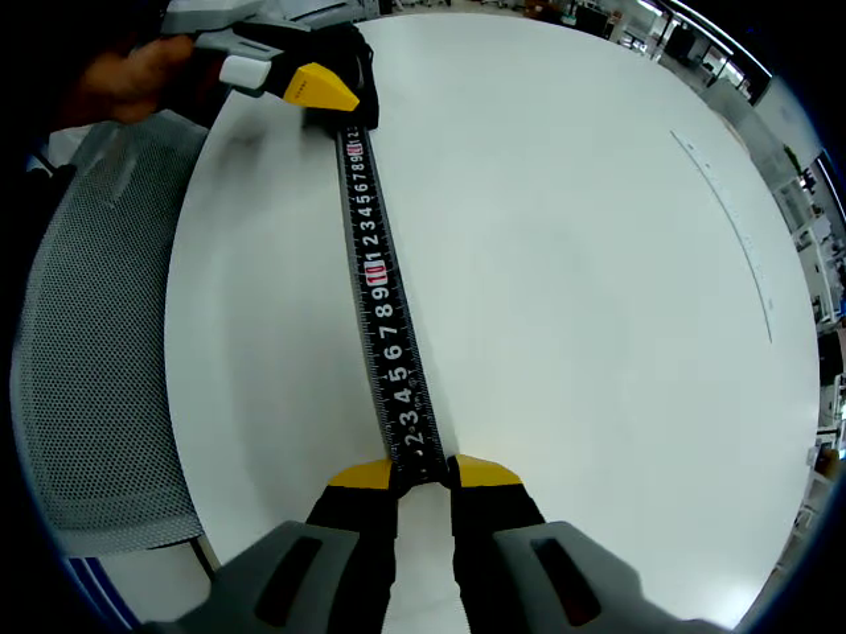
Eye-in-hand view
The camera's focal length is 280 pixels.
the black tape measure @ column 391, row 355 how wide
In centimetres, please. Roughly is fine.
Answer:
2cm.
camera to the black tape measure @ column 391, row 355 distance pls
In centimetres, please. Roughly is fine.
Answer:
12cm.
